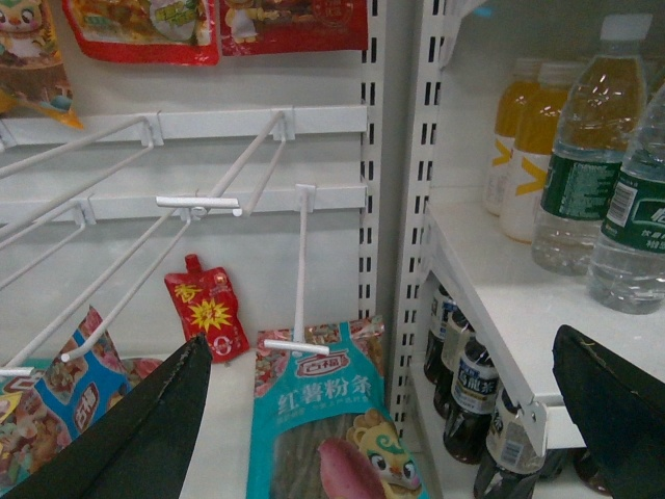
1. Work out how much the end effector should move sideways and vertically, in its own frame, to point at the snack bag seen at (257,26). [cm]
Left by 9.2 cm, up by 6.0 cm
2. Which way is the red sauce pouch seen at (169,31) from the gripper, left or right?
Left
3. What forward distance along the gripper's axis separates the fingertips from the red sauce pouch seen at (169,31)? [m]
About 0.397 m
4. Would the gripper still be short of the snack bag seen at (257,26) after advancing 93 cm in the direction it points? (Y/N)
N
